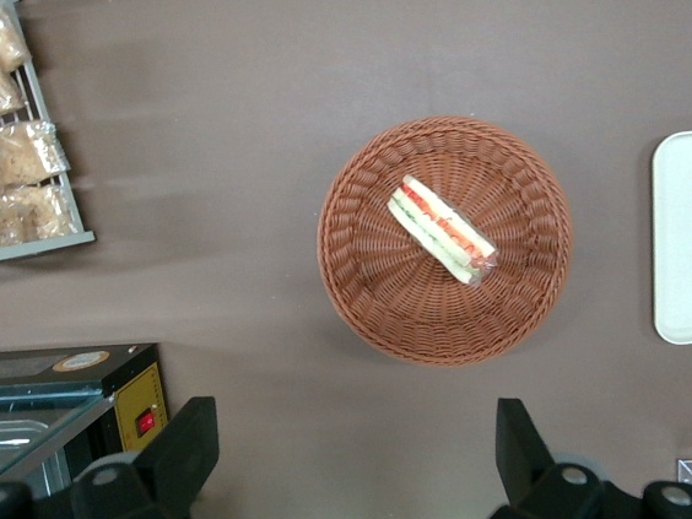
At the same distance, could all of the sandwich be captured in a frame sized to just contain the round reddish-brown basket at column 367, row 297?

Yes.

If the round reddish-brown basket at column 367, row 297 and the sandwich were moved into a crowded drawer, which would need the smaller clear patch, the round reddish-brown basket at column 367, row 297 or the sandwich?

The sandwich.

